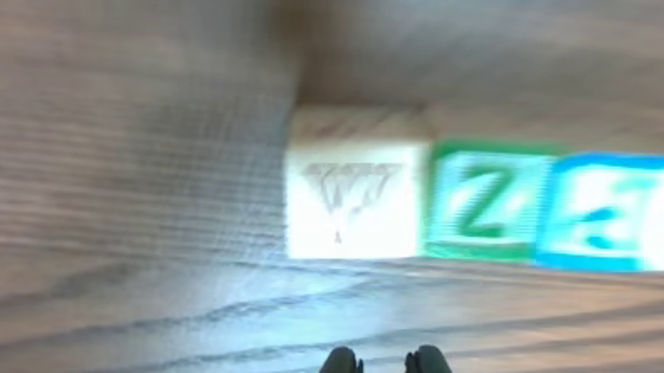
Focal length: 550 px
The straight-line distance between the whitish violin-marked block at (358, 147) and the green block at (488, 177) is 3.0 centimeters.
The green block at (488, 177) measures 2.5 centimeters across.
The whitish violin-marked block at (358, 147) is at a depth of 11.9 centimeters.
